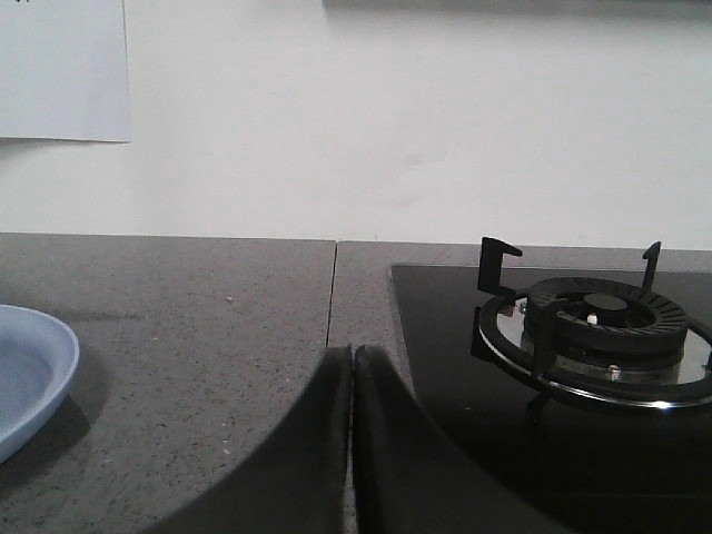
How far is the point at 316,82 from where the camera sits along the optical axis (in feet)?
2.08

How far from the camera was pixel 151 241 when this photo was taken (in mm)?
659

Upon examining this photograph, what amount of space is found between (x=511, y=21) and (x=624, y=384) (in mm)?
438

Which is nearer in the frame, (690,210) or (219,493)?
(219,493)

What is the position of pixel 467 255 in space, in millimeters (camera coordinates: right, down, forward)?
(129, 3, 646)

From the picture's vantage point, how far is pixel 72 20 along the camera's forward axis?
593 millimetres

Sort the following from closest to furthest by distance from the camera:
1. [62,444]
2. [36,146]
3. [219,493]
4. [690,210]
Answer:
[219,493]
[62,444]
[36,146]
[690,210]

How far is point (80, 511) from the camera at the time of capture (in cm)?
25.1

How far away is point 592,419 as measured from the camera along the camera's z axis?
0.33m

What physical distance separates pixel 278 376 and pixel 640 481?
21.3 cm

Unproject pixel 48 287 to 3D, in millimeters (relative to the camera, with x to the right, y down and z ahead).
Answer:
(-291, 32, 525)

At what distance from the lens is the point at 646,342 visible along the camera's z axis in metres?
0.38

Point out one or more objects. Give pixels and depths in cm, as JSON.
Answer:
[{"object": "stove burner", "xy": [606, 323], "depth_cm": 41.8}]

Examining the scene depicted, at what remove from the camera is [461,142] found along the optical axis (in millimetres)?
663

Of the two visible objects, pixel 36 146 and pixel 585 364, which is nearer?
pixel 585 364

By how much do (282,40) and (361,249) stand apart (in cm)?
25.3

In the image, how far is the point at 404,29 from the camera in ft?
2.04

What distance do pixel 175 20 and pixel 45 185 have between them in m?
0.25
